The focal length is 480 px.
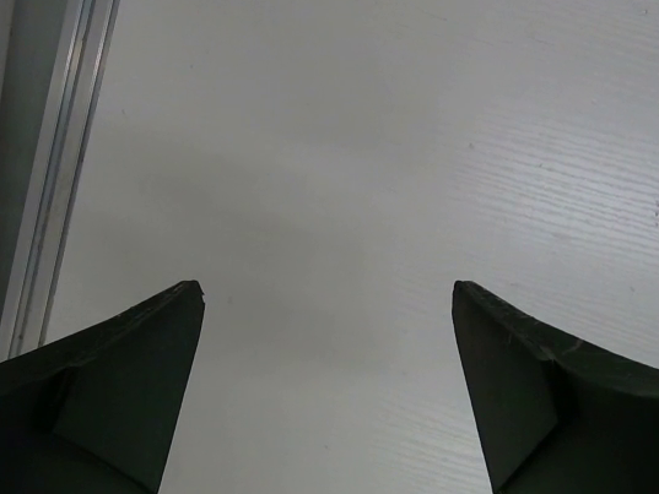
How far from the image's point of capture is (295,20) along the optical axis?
252mm

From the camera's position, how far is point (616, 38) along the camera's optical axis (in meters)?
0.233

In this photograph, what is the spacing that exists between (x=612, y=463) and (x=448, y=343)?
205 mm

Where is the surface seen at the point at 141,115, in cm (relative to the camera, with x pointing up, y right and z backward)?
(7.4, -10.5, -27.0)

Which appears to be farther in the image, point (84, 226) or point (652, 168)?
point (84, 226)

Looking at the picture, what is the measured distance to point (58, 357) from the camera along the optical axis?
89mm

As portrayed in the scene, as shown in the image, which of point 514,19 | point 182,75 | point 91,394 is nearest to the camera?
point 91,394

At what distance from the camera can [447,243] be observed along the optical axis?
0.842 ft

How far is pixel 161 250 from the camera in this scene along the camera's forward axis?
10.94 inches

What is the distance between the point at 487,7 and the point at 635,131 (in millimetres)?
98

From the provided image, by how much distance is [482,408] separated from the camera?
0.116 metres

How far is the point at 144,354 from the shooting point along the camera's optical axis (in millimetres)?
109

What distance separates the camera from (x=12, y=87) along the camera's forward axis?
0.331 m

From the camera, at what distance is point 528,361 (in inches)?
3.42

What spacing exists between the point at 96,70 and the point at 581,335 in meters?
0.304

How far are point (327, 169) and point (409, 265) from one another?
0.068 m

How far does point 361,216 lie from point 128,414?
0.178 metres

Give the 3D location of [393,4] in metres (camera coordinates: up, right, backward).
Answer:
(0.126, 0.033, -0.244)

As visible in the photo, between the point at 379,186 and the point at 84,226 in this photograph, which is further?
the point at 84,226

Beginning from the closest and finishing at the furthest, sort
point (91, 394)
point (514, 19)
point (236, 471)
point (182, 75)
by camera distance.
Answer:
point (91, 394) → point (514, 19) → point (182, 75) → point (236, 471)

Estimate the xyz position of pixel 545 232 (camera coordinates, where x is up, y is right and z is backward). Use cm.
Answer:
(0.8, 11.4, -24.9)

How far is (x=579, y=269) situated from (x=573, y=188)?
4.3 cm

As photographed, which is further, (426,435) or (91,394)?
(426,435)
